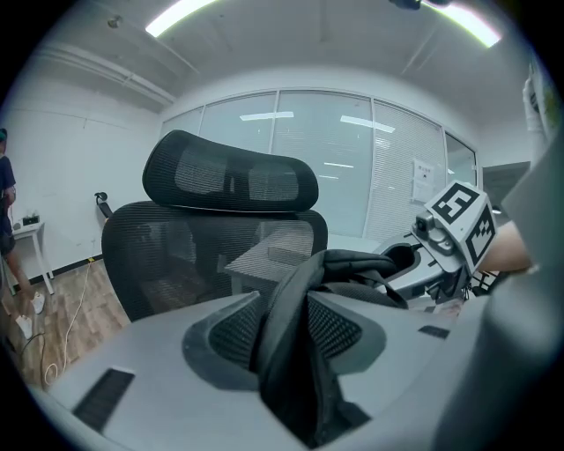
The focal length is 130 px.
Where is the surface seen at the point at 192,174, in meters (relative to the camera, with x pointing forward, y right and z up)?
(0.196, -0.156, 0.090)

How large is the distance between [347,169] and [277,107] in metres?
1.052

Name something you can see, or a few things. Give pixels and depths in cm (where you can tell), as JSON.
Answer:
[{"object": "black padded strap", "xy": [287, 351]}, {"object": "headrest", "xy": [229, 181], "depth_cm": 25.1}]

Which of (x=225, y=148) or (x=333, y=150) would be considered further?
(x=333, y=150)

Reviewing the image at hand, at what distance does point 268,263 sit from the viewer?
29.9 centimetres

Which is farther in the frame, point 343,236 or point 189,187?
point 343,236

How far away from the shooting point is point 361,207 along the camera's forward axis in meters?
1.227

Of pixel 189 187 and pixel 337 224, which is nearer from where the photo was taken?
pixel 189 187

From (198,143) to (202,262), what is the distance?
0.229 m

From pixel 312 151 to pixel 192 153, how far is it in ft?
4.264

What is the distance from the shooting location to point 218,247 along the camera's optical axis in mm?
237

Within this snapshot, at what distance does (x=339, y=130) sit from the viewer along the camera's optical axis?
3.739 feet

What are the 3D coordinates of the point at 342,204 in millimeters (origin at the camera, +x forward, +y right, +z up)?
(1264, 599, 220)

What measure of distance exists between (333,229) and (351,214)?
237 millimetres

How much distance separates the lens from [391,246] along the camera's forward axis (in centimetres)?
17.1

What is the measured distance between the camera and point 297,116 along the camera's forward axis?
1192mm

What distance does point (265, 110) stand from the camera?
123.6 cm

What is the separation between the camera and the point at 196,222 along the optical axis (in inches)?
8.48
